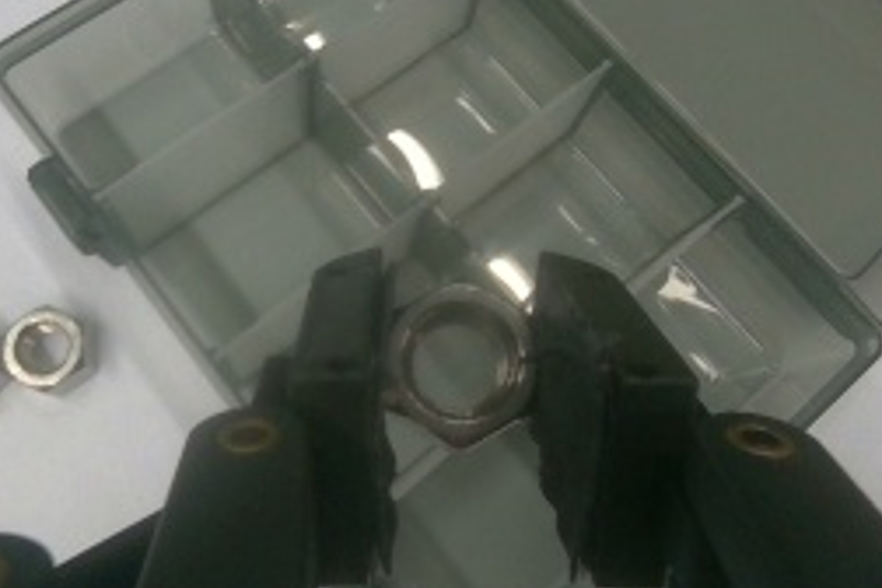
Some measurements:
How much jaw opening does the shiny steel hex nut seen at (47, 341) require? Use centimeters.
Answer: My estimate is 2.2 centimeters.
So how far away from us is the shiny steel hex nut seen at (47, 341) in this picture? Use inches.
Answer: Looks like 8.2 inches.
